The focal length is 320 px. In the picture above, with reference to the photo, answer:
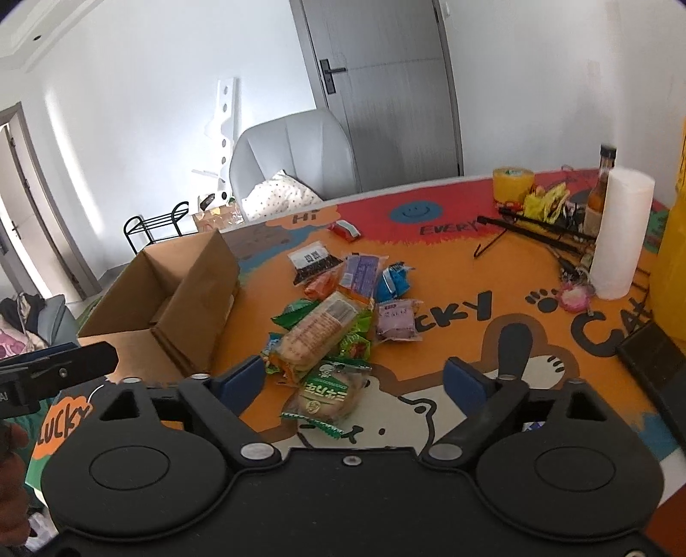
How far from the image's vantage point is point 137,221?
2.124m

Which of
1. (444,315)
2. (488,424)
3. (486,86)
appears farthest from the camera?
(486,86)

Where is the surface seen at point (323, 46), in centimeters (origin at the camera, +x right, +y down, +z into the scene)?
(-16.7, -140.1, 151.5)

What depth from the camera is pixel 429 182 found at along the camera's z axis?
2.091ft

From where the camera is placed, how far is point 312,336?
0.282 m

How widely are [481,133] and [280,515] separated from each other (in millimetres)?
1795

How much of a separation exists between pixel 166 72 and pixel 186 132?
47.7 cm

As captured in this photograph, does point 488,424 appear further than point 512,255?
No

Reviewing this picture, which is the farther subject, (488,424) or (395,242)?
(395,242)

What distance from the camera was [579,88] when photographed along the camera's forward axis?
0.592m

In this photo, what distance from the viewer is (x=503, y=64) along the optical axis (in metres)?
0.970

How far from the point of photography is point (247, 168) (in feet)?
3.552

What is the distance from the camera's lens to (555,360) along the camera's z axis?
250mm

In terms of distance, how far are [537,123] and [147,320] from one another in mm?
1259

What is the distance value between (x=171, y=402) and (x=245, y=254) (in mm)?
501

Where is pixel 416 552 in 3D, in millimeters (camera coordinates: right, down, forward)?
(9, 38, 33)

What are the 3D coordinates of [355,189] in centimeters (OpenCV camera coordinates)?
(1.2, -32.0, 105.9)

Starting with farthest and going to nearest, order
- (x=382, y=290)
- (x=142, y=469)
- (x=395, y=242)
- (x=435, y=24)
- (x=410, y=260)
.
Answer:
(x=435, y=24) > (x=395, y=242) > (x=410, y=260) > (x=382, y=290) > (x=142, y=469)

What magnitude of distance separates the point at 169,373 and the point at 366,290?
23.7 centimetres

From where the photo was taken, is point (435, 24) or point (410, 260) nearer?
point (410, 260)

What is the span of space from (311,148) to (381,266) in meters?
0.844

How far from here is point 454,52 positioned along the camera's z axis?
1.425 m

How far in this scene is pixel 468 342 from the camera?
0.296 meters
